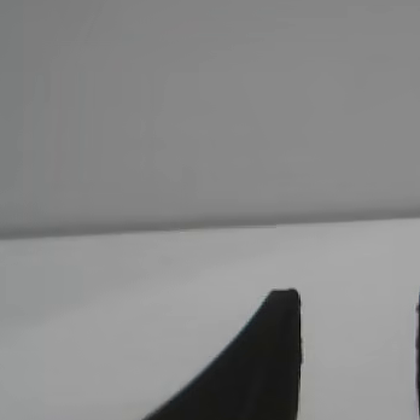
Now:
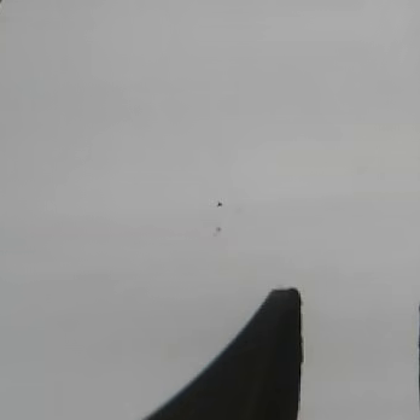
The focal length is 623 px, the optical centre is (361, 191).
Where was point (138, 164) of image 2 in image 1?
out of view
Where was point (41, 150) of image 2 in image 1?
out of view
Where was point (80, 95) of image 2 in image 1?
out of view
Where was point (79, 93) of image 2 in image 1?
out of view
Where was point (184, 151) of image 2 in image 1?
out of view
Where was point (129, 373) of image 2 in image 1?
out of view
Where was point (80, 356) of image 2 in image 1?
out of view
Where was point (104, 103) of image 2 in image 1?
out of view
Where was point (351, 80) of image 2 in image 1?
out of view
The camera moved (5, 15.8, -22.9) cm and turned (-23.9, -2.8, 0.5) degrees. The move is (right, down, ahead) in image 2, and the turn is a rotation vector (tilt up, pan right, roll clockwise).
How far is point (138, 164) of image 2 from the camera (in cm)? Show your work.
In image 1: out of view, so can't triangulate
Depth by eye ~ 37.8 cm
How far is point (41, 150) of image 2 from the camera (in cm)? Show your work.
In image 1: out of view, so can't triangulate
Depth by eye ~ 38.8 cm
